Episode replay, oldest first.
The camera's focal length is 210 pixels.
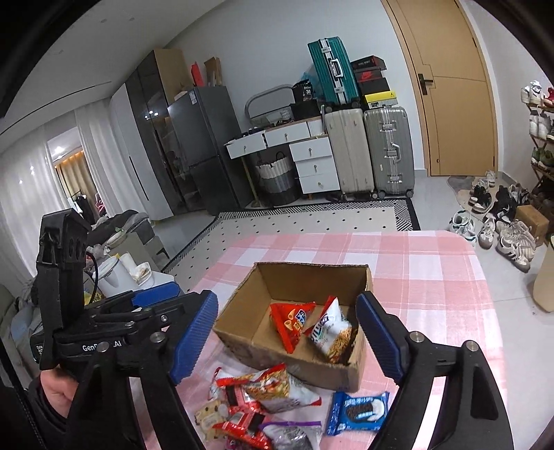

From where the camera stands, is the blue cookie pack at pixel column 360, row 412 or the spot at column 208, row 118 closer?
the blue cookie pack at pixel column 360, row 412
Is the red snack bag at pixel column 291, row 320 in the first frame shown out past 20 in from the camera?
no
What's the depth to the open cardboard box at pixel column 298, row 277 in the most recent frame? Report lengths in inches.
approx. 15.5 in
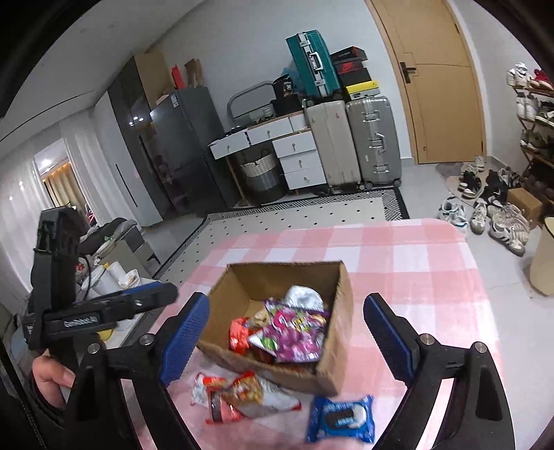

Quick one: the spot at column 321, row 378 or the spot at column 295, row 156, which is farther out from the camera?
the spot at column 295, row 156
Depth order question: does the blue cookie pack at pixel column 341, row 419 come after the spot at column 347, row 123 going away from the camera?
no
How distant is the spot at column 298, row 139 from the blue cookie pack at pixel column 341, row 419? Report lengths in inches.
approx. 81.7 in
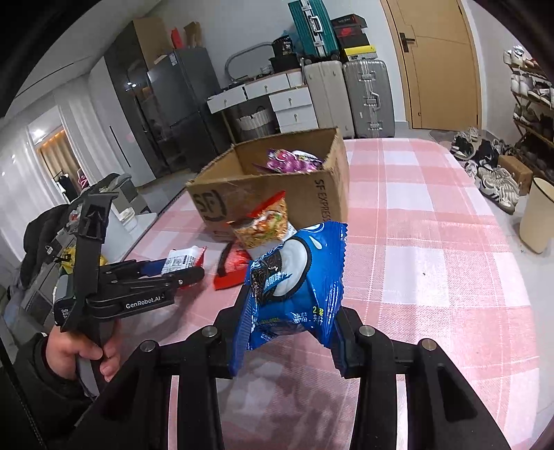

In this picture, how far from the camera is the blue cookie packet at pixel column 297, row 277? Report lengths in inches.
approx. 4.0 in
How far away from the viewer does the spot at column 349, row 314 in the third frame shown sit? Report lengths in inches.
approx. 3.6 in
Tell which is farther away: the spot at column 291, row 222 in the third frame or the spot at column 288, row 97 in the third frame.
the spot at column 288, row 97 in the third frame
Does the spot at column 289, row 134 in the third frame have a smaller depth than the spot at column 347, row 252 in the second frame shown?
yes
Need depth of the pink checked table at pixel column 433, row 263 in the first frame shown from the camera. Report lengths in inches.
approx. 16.4 in
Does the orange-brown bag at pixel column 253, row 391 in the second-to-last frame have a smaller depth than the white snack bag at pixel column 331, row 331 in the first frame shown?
yes
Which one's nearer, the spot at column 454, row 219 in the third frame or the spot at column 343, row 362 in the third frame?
the spot at column 343, row 362 in the third frame
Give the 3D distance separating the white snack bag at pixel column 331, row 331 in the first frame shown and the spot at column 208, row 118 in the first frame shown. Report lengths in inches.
approx. 101.1 in
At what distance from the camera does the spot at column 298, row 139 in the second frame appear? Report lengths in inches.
approx. 74.2 in
